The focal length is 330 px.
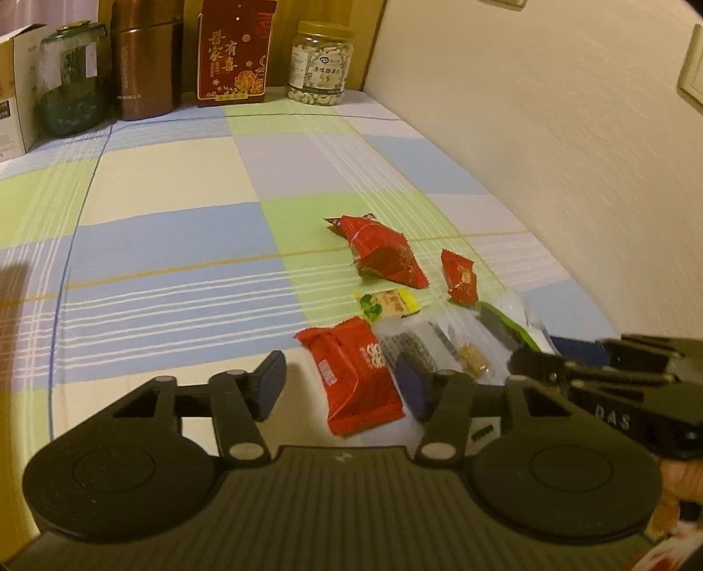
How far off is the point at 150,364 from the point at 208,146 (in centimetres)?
27.0

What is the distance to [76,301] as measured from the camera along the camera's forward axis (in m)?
0.172

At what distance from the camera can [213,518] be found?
4.0cm

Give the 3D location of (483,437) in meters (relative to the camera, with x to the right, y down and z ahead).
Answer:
(0.074, 0.084, 0.145)

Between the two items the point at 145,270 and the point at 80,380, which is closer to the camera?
the point at 80,380

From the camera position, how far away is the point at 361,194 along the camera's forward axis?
31.8 cm

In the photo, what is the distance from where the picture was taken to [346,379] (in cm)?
15.9

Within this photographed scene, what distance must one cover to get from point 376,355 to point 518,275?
19.4 cm

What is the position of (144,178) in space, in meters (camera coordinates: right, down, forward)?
(-0.197, -0.098, 0.275)

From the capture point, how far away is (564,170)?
0.292 meters

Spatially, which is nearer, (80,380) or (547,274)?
(80,380)

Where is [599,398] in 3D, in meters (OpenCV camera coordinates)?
(0.120, 0.056, 0.110)

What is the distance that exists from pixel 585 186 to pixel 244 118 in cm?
43.5

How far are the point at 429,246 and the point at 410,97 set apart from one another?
0.352 meters

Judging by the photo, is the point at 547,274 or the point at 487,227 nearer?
the point at 547,274

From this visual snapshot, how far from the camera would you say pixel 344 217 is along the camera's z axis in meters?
0.235

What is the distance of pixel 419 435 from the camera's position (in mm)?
163

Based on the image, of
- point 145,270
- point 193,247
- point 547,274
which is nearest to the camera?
point 145,270

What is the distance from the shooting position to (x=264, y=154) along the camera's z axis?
1.118 feet

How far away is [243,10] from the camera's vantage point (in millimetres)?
325

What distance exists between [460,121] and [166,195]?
1.292 feet

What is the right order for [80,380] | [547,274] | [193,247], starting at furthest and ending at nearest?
[547,274]
[193,247]
[80,380]

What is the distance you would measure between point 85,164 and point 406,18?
0.548 m
